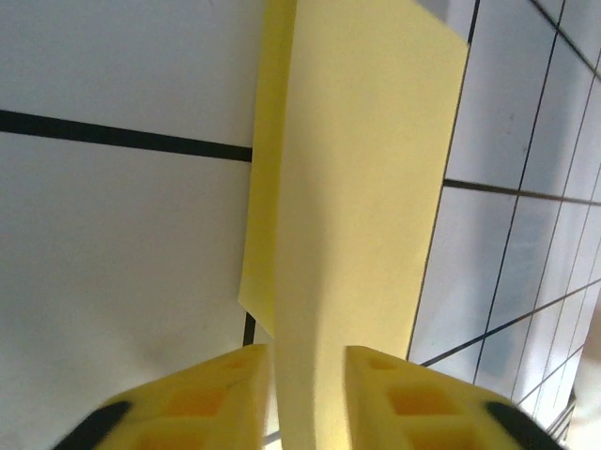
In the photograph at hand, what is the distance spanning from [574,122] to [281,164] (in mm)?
282

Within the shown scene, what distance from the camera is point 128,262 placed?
0.088 m

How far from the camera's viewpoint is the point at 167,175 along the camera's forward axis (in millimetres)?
90

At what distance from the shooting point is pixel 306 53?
0.108 metres

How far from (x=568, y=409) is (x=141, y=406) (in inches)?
28.18

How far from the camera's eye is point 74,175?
0.077 metres

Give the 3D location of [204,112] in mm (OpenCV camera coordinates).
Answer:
(-23, -28, 92)

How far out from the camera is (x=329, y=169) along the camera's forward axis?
0.406ft

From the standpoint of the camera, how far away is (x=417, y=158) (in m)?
0.156

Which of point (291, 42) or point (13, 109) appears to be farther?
point (291, 42)

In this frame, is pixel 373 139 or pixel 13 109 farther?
pixel 373 139

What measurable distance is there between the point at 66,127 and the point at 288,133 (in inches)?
2.25

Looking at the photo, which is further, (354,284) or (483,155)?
(483,155)

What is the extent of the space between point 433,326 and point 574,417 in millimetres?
602

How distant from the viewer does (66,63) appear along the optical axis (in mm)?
72

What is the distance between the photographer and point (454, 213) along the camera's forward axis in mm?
188

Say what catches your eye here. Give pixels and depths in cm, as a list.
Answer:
- paper [357,187]: 13.5 cm

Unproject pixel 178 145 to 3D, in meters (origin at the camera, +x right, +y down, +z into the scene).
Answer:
(-0.029, -0.020, 0.090)
